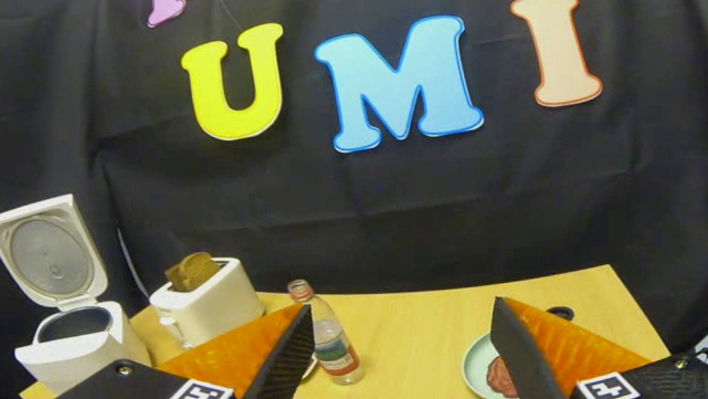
> How far away does pixel (112, 238) sit from the point where this was shot? No need to be exact.
1011 millimetres.
> Please tell me the depth of pixel (344, 142) as seen from the camera. No need to be exact.
855 millimetres.
> What's the as-the-crow-flies distance from pixel (134, 67) to pixel (112, 238)? No need to be exact.
642 millimetres.
> From where this photo was taken, how far away is pixel (630, 41)? No need to be exact.
570 millimetres.
> Using depth, how far is pixel (426, 106) from pixel (542, 175)? No need to be exact.
323 millimetres.
